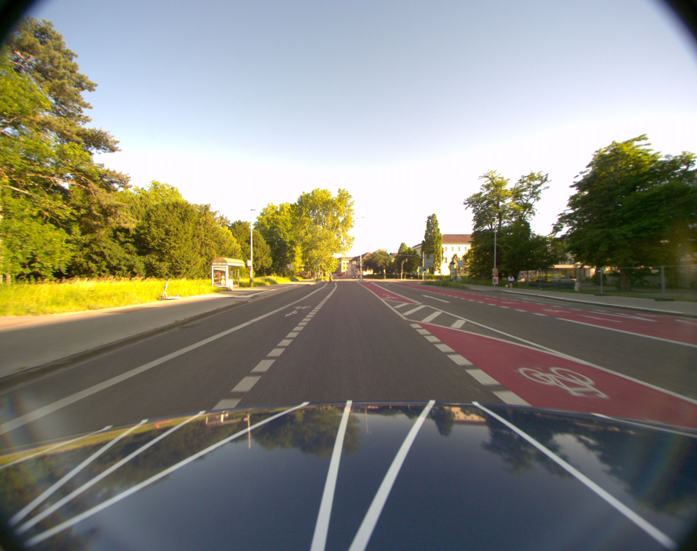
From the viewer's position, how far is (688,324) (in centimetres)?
879

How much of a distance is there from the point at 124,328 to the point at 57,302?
19.8 ft

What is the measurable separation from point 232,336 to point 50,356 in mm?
3405

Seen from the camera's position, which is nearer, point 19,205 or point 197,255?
point 19,205

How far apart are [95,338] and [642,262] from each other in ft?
128

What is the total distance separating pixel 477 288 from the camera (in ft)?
97.9

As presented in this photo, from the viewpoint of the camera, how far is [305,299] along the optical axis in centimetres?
1568

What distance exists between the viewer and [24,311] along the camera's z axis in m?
9.01

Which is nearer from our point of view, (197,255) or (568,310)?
(568,310)

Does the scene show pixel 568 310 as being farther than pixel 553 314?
Yes

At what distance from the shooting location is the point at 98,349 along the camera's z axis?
5453 mm

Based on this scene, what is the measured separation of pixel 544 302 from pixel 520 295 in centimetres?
730

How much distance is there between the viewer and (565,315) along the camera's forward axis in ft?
32.6

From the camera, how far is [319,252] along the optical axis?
63591 mm

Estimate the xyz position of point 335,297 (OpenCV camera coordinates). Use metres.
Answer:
(-0.97, 1.31, 16.87)

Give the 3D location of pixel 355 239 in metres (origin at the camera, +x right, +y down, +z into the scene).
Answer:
(1.65, -12.50, 78.45)

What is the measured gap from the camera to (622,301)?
14.9 metres

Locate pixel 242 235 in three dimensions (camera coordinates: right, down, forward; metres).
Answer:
(-28.15, -11.13, 64.11)

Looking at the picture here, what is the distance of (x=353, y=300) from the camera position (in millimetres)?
15168

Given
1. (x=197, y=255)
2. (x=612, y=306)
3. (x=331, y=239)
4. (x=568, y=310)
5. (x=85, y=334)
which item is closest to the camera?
(x=85, y=334)

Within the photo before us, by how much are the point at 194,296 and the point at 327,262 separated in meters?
50.9

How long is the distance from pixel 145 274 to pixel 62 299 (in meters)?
37.5

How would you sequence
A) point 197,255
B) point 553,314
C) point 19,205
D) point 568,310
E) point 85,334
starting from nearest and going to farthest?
point 85,334, point 553,314, point 568,310, point 19,205, point 197,255
